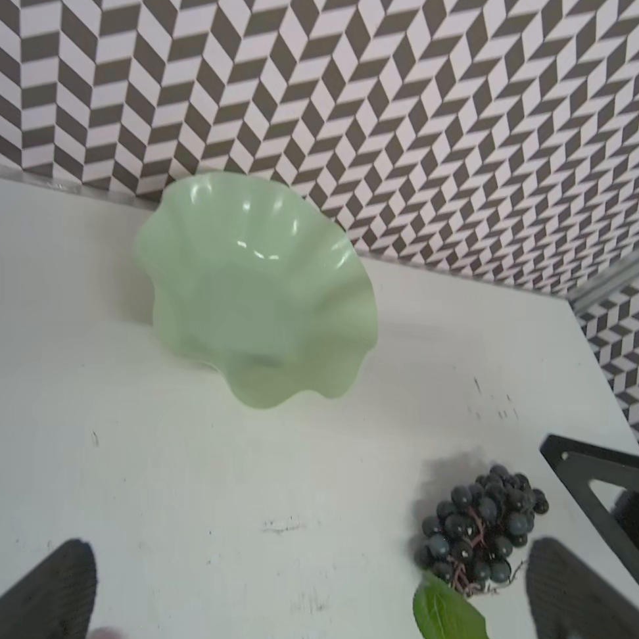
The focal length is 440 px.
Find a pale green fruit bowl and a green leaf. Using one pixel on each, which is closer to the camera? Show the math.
Pale green fruit bowl: pixel (263, 307), depth ≈ 44.3 cm
Green leaf: pixel (451, 622), depth ≈ 34.2 cm
Comparison: 34.2 < 44.3
Closer to the camera: green leaf
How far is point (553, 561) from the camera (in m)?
0.084
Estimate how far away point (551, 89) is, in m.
0.431
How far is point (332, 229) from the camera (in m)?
0.501
